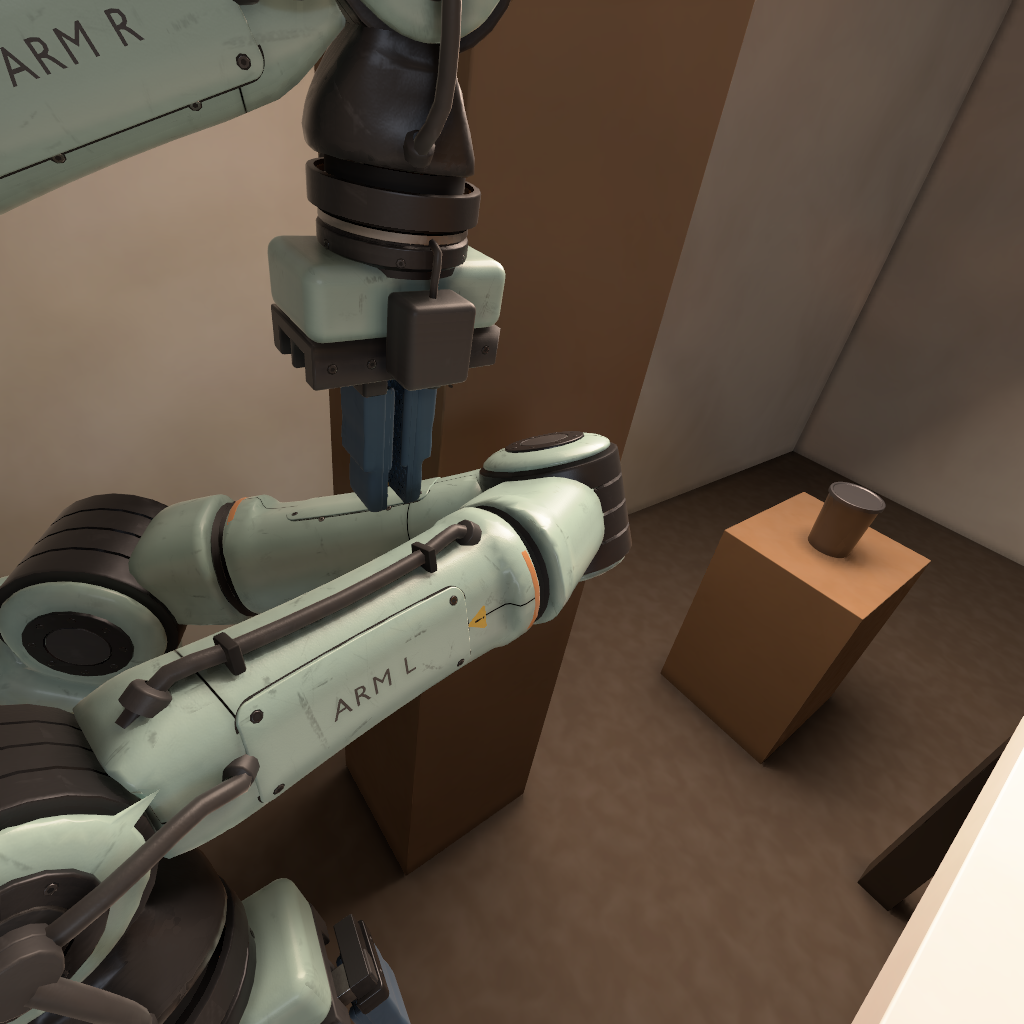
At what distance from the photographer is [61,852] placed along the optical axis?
0.443 ft

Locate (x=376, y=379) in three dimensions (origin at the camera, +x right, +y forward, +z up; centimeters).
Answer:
(-6.1, 24.8, 5.9)

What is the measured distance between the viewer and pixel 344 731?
0.203m

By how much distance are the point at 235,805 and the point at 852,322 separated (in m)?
2.835

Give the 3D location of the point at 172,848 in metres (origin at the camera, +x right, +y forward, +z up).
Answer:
(-0.100, 0.163, -0.099)

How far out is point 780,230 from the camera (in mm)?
1690

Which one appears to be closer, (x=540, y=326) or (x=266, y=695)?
(x=266, y=695)

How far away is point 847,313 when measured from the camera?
90.43 inches

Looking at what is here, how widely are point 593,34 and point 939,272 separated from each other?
2.430 metres

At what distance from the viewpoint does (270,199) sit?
0.835 metres

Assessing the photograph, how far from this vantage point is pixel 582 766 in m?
1.201

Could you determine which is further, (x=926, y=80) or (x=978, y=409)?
(x=978, y=409)

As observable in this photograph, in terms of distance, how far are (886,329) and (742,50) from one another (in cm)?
152.4

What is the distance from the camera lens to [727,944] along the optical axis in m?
0.965

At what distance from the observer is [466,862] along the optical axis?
3.321ft

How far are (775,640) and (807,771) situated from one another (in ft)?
1.212

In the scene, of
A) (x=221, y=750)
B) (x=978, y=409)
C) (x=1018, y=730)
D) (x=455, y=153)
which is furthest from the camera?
(x=978, y=409)

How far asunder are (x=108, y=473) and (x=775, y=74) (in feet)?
5.514

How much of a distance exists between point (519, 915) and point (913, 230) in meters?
2.653

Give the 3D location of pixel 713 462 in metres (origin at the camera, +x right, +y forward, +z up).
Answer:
(0.821, 2.262, 0.202)

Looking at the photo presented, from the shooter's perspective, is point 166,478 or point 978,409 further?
point 978,409

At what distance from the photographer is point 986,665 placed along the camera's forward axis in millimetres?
1655

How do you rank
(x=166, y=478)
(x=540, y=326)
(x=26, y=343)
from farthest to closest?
(x=166, y=478) > (x=26, y=343) > (x=540, y=326)
